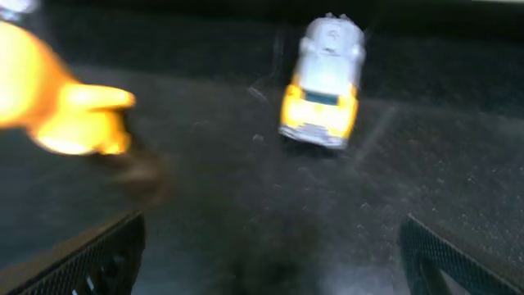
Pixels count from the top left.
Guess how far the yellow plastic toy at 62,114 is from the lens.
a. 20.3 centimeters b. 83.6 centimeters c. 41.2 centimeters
a.

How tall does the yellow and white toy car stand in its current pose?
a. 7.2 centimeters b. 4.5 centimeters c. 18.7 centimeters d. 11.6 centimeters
a.

